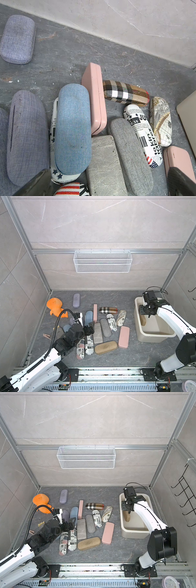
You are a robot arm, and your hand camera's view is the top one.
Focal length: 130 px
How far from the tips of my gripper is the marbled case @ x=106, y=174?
6.1 in
